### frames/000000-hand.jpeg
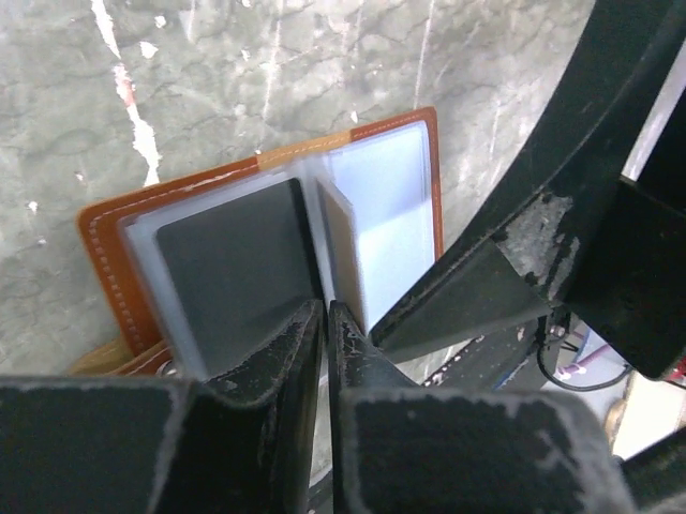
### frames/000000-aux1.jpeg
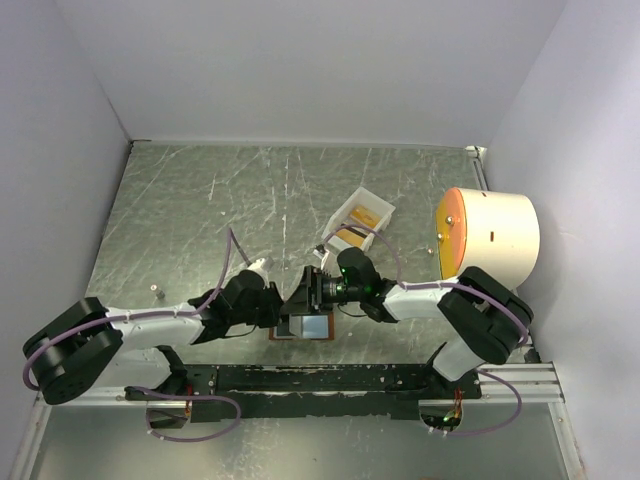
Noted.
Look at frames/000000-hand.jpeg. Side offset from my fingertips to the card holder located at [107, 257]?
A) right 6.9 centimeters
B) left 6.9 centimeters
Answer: B) left 6.9 centimeters
